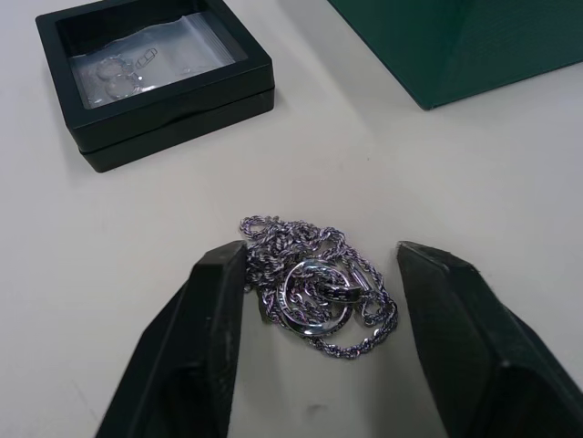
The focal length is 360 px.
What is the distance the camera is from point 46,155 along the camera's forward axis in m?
0.13

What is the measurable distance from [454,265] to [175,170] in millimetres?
93

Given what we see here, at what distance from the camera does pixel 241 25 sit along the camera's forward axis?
0.13 metres

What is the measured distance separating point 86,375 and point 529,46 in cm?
17.2

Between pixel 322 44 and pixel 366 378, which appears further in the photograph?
pixel 322 44

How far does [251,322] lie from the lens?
0.321ft

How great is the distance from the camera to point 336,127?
0.436 ft

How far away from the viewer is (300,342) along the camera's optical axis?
0.311ft

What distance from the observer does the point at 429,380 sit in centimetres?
8.5

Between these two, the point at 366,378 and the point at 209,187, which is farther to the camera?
the point at 209,187

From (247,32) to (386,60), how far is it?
5.8cm

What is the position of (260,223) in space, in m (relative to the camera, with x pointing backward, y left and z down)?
(-0.113, 0.010, 0.001)

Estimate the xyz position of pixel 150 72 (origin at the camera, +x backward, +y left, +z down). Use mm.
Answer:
(-137, 54, -56)

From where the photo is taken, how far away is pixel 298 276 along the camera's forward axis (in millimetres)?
100

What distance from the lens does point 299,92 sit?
0.469ft

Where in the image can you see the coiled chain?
[314,283]

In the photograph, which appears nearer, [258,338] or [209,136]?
[258,338]

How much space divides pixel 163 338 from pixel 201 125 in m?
0.09
